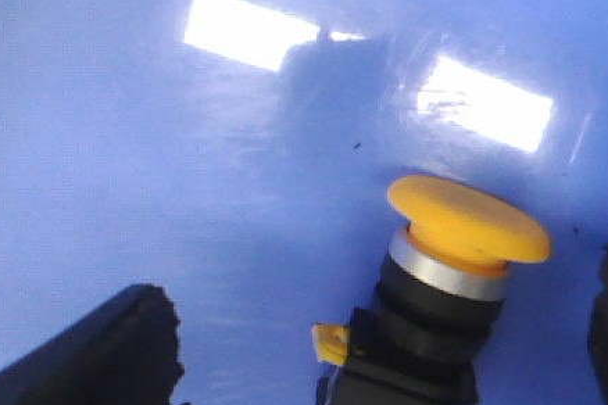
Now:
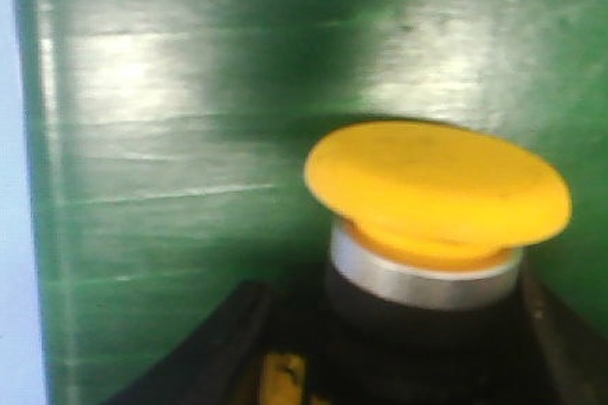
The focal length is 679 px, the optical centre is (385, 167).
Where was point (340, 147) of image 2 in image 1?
moved
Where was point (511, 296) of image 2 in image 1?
on the gripper
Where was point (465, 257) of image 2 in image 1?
moved
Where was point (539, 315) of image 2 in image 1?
on the gripper
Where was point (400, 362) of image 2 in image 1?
moved
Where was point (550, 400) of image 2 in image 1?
on the gripper
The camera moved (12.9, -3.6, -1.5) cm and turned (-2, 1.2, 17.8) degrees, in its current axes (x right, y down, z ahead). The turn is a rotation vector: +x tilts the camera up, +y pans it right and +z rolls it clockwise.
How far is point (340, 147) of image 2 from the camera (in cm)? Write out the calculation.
Same point in image 1: it moved, so can't triangulate
Depth by eye ≈ 11.3 cm
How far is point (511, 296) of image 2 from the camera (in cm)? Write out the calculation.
Same point in image 1: it moves with the camera, so can't triangulate
Depth by eye ≈ 10.9 cm
